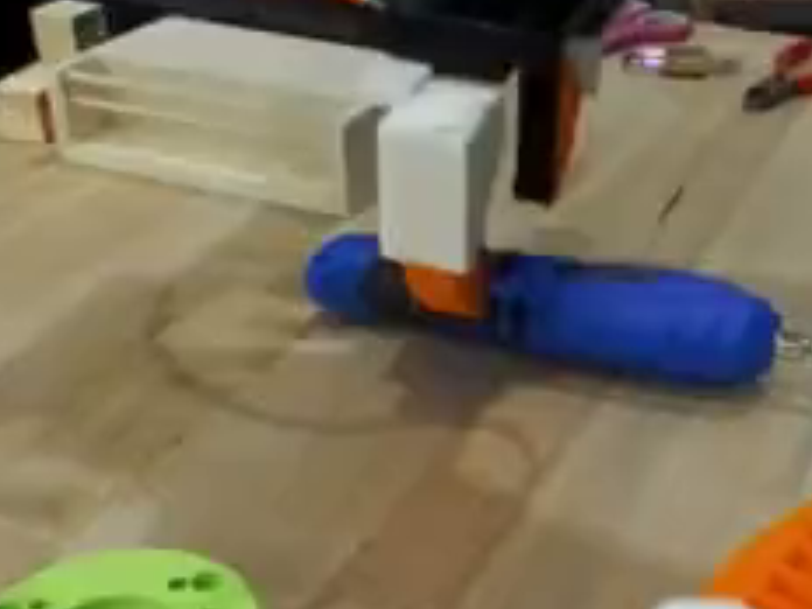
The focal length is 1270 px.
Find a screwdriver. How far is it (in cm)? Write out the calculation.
Pixel: (628, 320)
Edges: (313, 256), (780, 348)
Span in the image = sqrt((780 - 313)^2 + (348 - 256)^2) = 476 px
Real span ≈ 20.6 cm
Depth = focal length * real span / span in the image = 1270 * 20.6 / 476 = 55.0 cm
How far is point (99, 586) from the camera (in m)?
0.39
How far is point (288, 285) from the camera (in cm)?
60.0
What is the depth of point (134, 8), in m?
0.78
